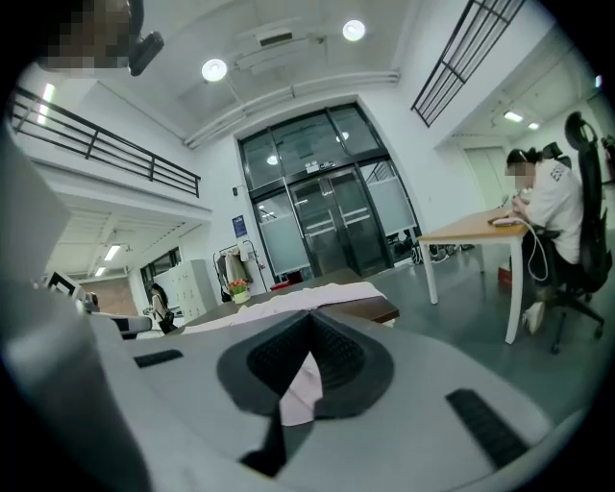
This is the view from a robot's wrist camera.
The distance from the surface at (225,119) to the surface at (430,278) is 512 centimeters.
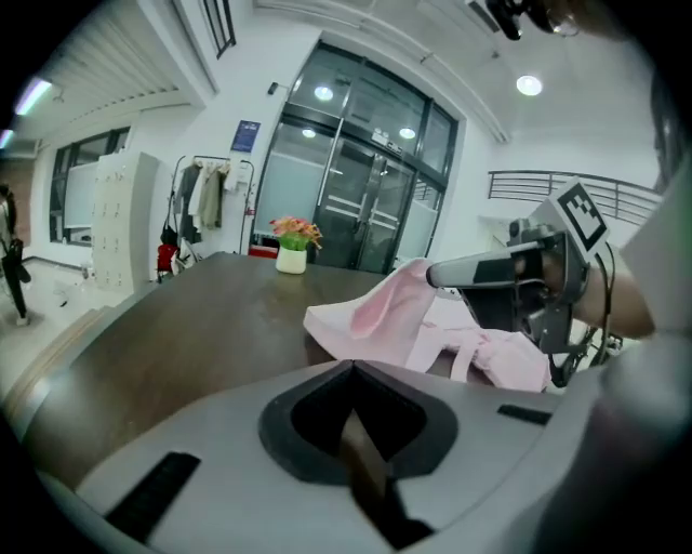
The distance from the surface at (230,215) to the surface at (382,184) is 246 centimeters.
